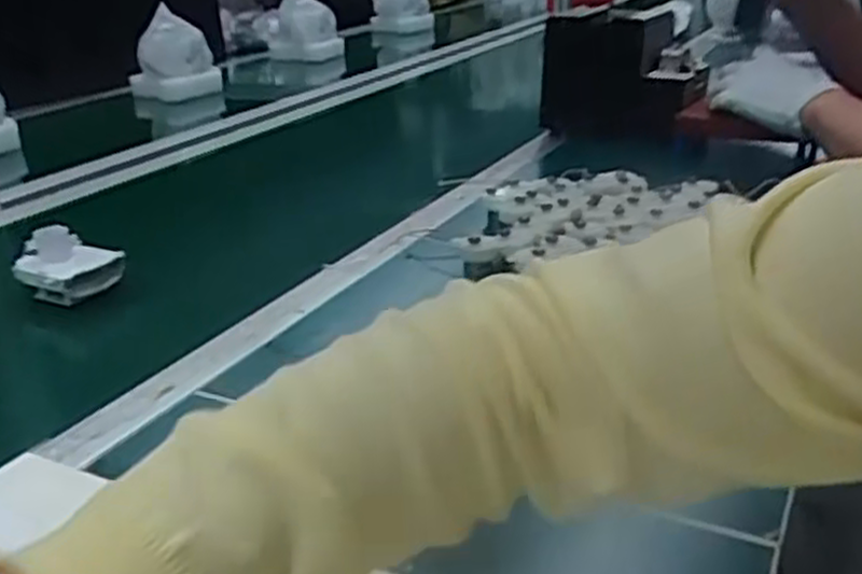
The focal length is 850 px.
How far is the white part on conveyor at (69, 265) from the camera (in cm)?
71.6
